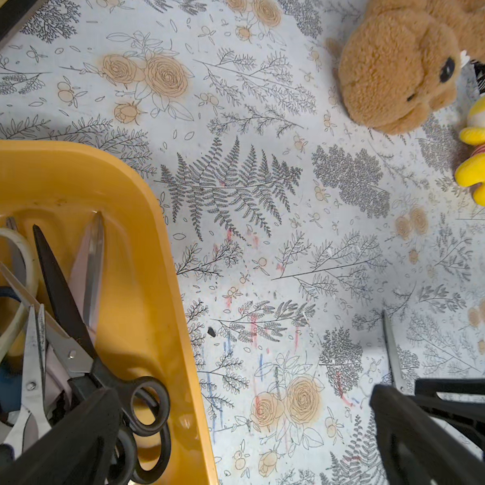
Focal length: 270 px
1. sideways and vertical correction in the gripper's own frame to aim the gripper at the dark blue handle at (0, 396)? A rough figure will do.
0.14 m to the left and 0.05 m down
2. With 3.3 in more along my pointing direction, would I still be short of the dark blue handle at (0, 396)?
no
